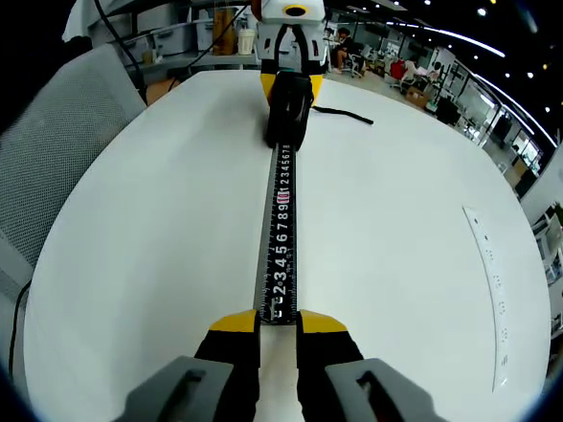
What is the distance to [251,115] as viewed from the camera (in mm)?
285

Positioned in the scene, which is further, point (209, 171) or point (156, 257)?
point (209, 171)

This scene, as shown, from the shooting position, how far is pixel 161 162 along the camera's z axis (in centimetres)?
20.3

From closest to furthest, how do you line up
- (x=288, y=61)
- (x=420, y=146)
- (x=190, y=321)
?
(x=190, y=321)
(x=420, y=146)
(x=288, y=61)

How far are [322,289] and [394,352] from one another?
0.082 m

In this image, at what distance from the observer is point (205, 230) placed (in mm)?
158

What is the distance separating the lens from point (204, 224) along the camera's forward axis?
161 mm

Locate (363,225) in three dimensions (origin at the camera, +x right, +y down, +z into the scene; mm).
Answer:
(77, 13, 180)

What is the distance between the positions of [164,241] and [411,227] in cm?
24.0

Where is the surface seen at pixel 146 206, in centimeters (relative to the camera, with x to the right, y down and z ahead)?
(-12.9, -0.6, 16.4)

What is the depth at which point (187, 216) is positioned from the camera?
163 mm

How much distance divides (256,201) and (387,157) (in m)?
0.207

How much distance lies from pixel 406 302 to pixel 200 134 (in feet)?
0.980

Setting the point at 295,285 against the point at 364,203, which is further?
the point at 364,203

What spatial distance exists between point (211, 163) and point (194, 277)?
0.127 metres

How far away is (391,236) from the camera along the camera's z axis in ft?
0.576

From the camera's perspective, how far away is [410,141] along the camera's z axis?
0.318 metres

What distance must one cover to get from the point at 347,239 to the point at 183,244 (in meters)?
0.137

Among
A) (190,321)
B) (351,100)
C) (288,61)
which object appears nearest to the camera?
(190,321)

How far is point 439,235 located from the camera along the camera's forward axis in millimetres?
185

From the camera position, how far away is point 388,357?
0.351 feet

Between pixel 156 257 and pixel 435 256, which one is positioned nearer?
pixel 156 257

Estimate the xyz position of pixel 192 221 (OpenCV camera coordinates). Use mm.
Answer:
(-76, 9, 161)
